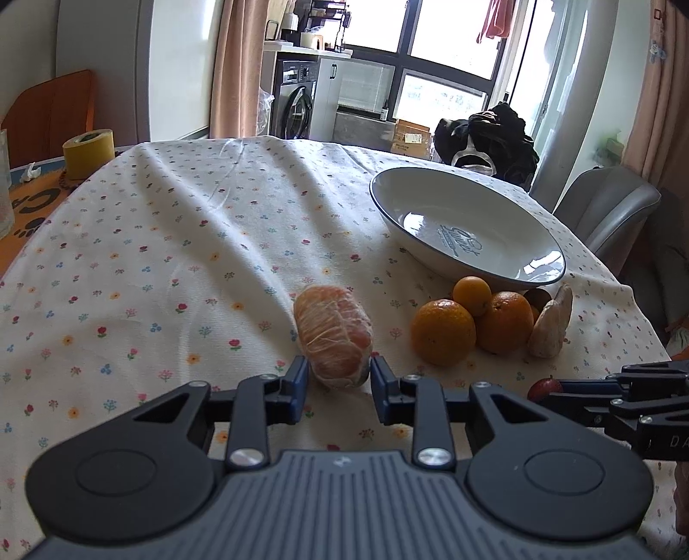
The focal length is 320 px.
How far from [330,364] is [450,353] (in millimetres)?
75

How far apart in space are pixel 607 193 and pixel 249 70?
1426 mm

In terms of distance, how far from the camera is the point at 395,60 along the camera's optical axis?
7.163 ft

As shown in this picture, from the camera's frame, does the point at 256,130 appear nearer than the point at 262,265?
No

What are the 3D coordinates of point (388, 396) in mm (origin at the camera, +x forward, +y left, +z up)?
(104, -16, -37)

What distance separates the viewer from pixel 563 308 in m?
0.210

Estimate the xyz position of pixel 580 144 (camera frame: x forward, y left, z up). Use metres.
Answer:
(0.935, -0.977, 0.584)

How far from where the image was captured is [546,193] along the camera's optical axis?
1128mm

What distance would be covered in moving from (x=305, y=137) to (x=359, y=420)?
2.091 m

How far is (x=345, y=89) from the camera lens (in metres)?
2.457

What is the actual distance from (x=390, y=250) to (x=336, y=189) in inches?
4.47

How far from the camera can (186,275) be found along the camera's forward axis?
0.672 feet

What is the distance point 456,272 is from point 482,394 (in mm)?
149

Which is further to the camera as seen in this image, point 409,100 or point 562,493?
point 409,100

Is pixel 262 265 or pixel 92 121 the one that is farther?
pixel 92 121

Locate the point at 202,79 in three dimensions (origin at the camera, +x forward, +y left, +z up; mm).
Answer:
(849, 472, 707)

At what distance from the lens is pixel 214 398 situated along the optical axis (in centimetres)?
8.9

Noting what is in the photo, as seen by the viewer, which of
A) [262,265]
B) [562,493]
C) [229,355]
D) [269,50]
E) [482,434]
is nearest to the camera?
[562,493]

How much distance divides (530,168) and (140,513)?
1.362 m

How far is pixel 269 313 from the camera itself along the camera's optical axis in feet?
0.625

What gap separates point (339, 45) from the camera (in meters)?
2.103

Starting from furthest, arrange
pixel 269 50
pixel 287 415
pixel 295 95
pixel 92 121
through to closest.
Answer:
pixel 295 95 > pixel 269 50 > pixel 92 121 > pixel 287 415

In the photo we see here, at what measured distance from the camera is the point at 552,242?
0.282 m
